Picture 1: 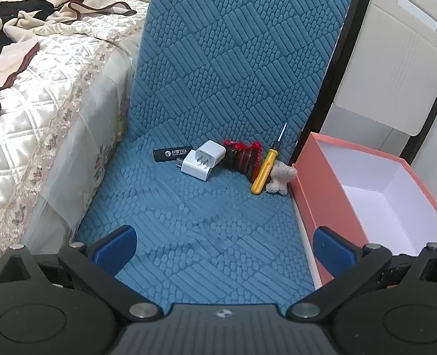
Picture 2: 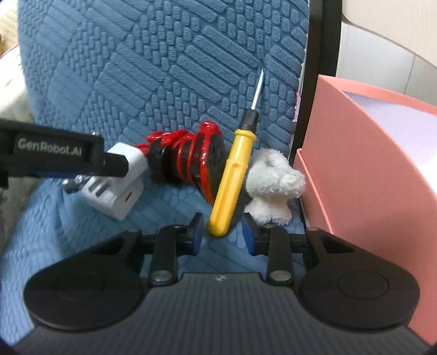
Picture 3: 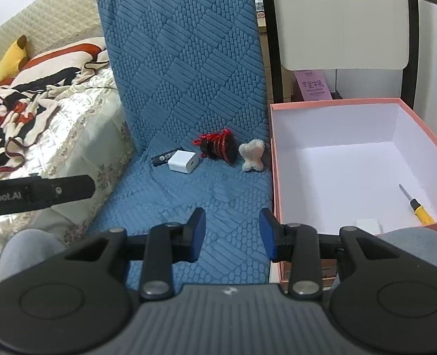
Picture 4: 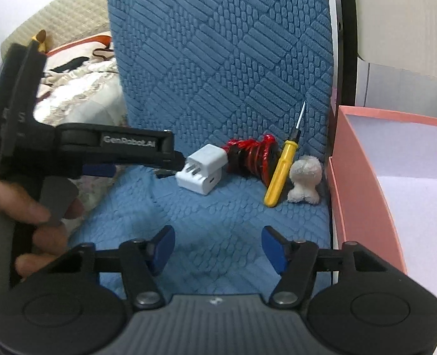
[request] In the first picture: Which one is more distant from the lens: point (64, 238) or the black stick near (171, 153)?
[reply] The black stick near (171, 153) is the more distant one.
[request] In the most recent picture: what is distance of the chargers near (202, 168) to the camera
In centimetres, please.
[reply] 34.7 cm from the camera.
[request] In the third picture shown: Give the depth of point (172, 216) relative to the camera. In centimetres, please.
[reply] Point (172, 216) sits about 47.5 cm away.
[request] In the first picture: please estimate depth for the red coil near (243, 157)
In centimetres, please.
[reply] 53.2 cm.
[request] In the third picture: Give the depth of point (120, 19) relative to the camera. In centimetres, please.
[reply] The camera is 45.6 cm from point (120, 19).
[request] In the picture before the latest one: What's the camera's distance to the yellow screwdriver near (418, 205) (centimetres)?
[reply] The yellow screwdriver near (418, 205) sits about 34.8 cm away.
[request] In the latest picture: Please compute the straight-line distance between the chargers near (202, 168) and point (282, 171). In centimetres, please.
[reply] My estimate is 11.8 cm.
